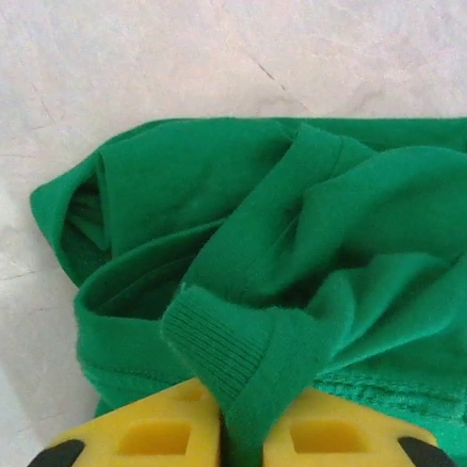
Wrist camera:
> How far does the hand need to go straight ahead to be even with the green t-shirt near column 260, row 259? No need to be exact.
5 cm more.
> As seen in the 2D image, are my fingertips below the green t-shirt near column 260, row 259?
Yes.
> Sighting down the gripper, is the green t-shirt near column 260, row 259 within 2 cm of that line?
yes
